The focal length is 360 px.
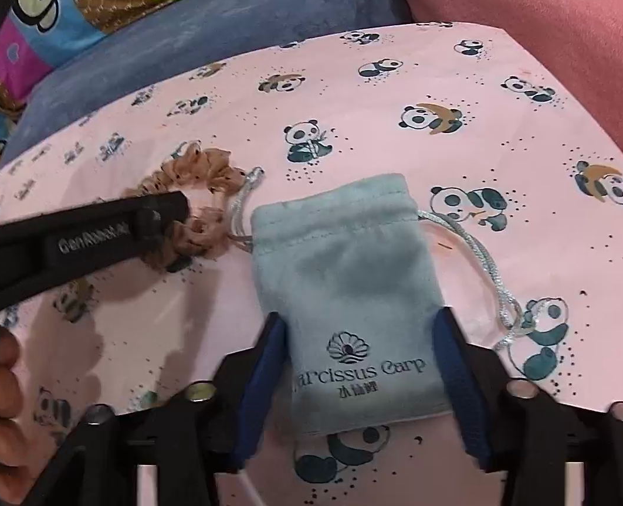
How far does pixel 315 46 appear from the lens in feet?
0.877

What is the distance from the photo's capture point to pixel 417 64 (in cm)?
21.7

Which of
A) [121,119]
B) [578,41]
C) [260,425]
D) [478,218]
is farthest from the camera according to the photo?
[121,119]

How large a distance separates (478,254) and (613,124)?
9.06 inches

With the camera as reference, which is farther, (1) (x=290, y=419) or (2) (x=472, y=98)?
(2) (x=472, y=98)

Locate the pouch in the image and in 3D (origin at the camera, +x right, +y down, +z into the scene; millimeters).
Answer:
(351, 302), at (13, 16, 119)

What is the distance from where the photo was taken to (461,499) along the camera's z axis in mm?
85

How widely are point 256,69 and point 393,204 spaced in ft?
0.655

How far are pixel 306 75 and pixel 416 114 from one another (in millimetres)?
95

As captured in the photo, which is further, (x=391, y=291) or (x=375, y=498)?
(x=391, y=291)

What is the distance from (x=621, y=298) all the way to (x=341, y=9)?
1.683ft

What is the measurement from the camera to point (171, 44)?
423 millimetres

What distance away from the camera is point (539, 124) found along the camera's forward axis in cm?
16.2

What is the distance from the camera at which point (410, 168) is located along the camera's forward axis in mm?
163

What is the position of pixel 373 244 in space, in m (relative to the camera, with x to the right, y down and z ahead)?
(0.022, -0.003, 0.125)

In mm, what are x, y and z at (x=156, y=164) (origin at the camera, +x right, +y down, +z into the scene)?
(-101, -55, 216)

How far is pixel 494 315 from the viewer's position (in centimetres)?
11.5

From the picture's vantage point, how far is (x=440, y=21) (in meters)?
0.374
